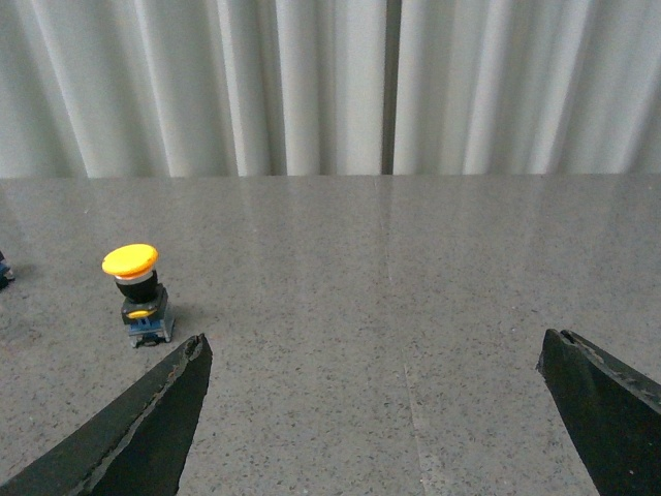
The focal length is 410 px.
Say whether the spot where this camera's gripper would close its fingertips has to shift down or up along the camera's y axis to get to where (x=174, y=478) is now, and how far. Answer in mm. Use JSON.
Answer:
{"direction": "down", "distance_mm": 24}

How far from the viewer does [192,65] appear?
2.084 feet

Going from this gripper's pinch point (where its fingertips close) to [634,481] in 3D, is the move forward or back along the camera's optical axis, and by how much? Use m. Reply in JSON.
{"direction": "back", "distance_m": 0.026}

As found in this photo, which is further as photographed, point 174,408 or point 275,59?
point 275,59

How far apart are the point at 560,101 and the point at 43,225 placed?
759 mm

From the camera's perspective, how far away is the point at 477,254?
45.0cm

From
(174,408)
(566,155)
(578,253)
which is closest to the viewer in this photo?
(174,408)

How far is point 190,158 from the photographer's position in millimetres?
696

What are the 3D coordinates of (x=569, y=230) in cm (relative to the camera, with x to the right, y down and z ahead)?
(29.1, -2.7, 49.7)

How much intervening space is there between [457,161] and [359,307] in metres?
0.423

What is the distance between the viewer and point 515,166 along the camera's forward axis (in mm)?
699

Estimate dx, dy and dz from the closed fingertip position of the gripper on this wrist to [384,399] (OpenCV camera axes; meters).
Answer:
(0.029, 0.078, 0.182)

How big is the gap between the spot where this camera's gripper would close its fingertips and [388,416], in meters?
0.192

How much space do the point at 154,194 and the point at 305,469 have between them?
0.501m

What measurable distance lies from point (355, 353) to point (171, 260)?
0.241m

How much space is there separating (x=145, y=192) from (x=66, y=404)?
1.342 ft

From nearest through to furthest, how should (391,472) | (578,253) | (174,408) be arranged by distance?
(174,408)
(391,472)
(578,253)

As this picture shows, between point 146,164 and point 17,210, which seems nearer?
point 17,210

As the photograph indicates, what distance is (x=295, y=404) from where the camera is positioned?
28.0 cm

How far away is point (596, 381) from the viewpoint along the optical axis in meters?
0.082

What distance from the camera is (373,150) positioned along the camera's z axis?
66.9 centimetres

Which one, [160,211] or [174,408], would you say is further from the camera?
[160,211]

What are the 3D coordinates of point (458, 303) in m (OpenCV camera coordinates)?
(0.116, 0.046, 0.375)

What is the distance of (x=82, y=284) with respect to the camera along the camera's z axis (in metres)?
0.409

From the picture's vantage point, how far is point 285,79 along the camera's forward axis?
24.44 inches

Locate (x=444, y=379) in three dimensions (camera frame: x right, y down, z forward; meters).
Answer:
(0.082, 0.092, 0.297)

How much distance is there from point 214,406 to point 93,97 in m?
0.585
